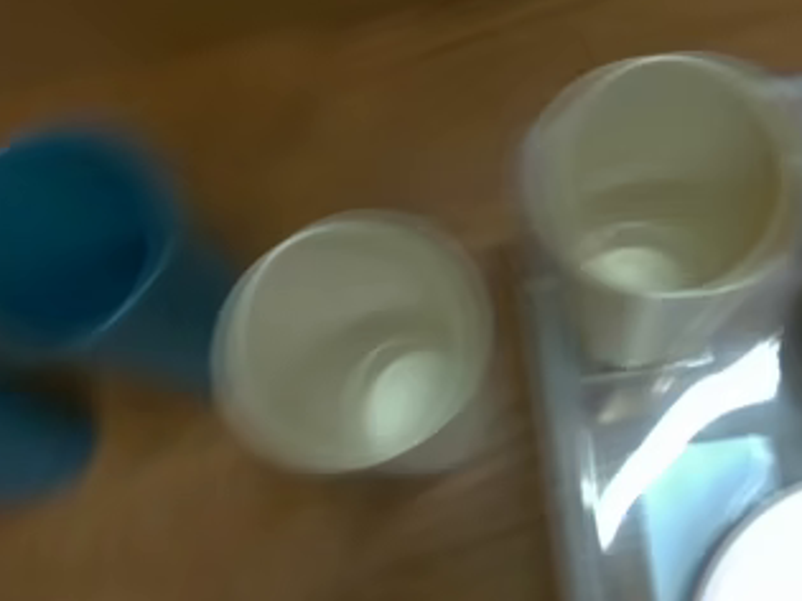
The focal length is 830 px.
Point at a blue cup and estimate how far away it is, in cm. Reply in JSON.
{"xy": [87, 281], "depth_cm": 39.9}
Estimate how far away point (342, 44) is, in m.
0.511
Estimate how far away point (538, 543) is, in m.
0.439
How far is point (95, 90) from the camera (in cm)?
52.0
